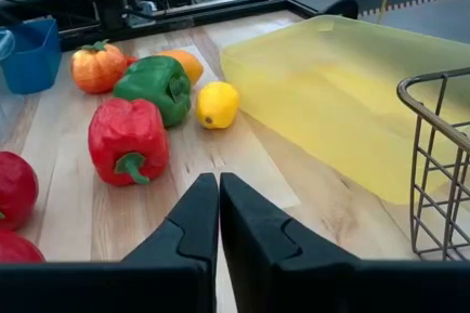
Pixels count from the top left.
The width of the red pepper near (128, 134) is 70 mm.
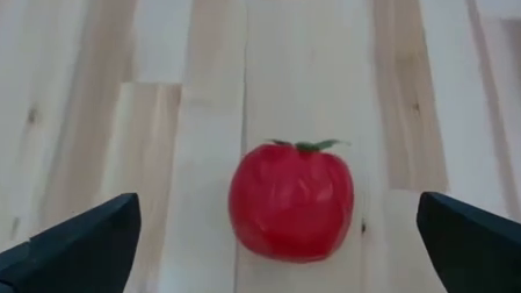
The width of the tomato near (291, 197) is 61 mm.
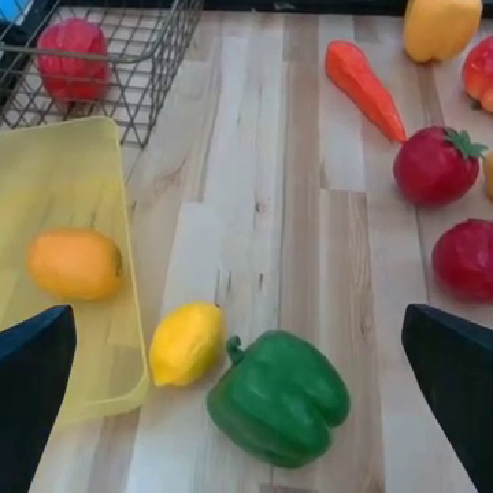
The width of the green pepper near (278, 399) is 77 mm.
